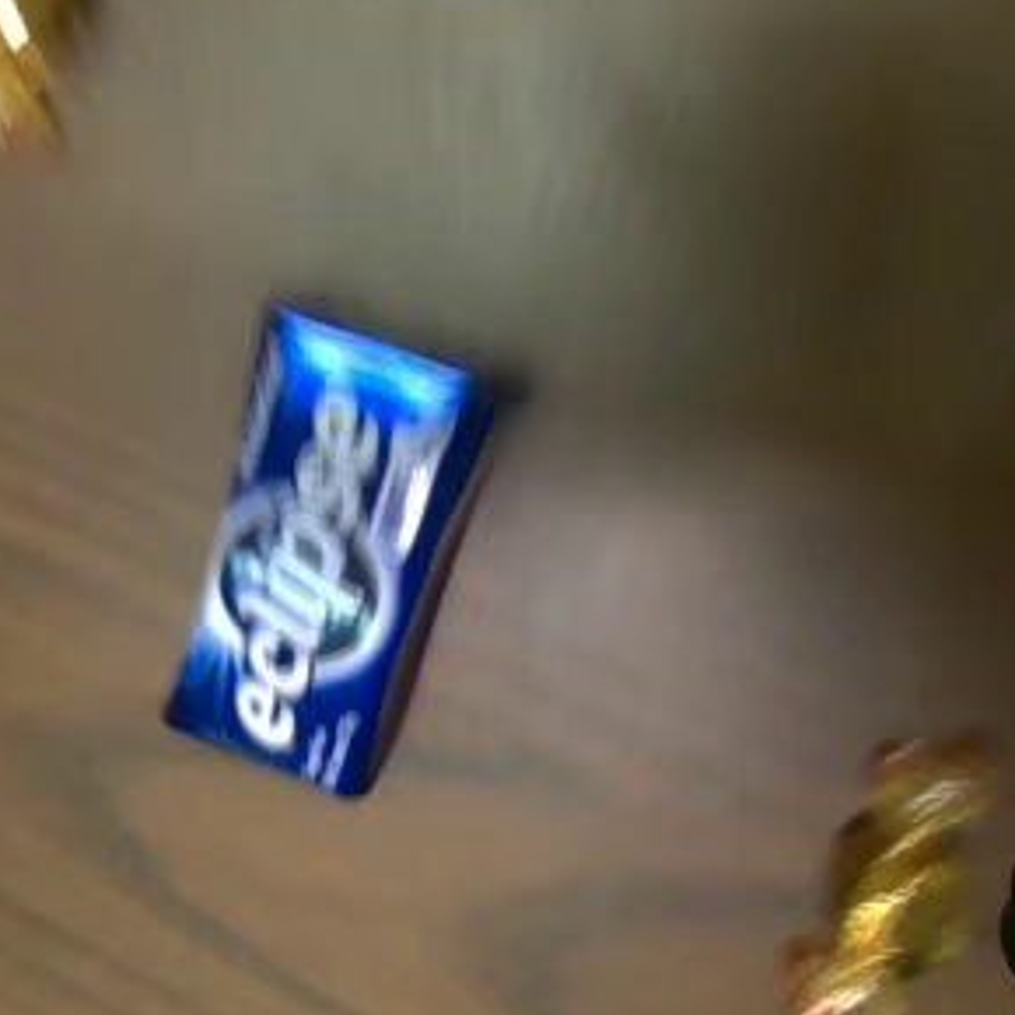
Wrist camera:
grip width for the blue mint packet at pixel (x=365, y=418): 1.4 inches
the gold candy at pixel (x=894, y=939) → the blue mint packet at pixel (x=365, y=418) length: 4.8 inches
